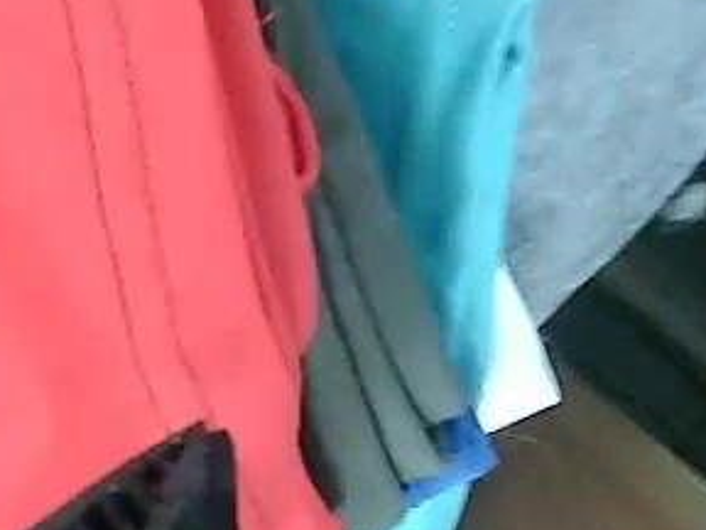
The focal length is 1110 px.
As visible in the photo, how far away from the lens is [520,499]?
1.352 feet

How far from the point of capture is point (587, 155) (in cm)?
28.1

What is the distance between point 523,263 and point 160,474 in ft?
0.581

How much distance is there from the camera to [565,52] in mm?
273

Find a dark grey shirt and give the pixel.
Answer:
(334, 303)

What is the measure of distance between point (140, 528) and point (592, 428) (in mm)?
334

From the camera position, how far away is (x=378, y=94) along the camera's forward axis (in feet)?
0.732

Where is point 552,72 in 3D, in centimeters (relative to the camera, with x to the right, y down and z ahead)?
(4.8, -4.6, 27.4)

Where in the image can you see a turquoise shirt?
(420,57)

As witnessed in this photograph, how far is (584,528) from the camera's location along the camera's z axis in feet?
1.256

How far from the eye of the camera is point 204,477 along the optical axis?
0.121m

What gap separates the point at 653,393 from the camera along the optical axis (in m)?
1.088

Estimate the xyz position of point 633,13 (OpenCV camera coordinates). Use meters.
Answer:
(0.068, -0.060, 0.275)

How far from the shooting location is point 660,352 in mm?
1077
